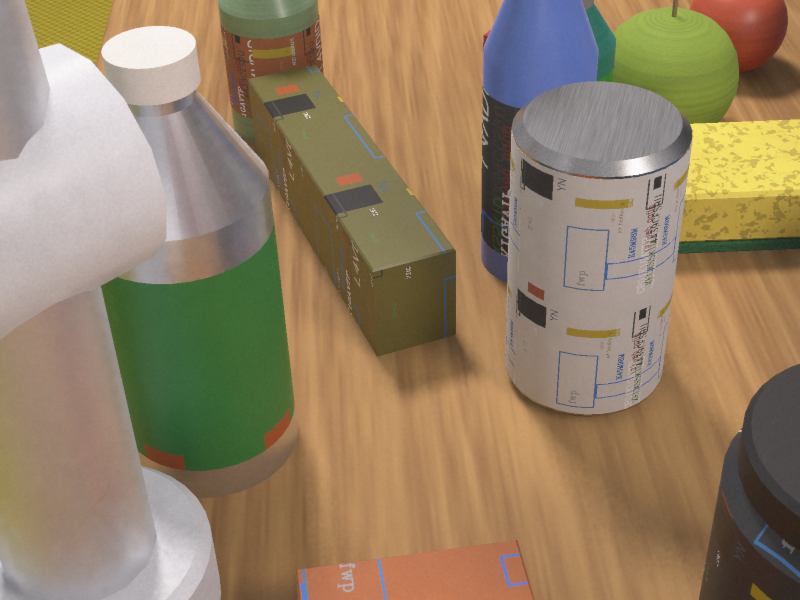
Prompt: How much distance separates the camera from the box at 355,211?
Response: 55.1 cm.

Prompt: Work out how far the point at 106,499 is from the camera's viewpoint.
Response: 38.2 cm.

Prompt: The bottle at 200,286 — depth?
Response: 42.3 cm.

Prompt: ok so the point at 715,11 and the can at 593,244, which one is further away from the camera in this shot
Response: The point at 715,11.

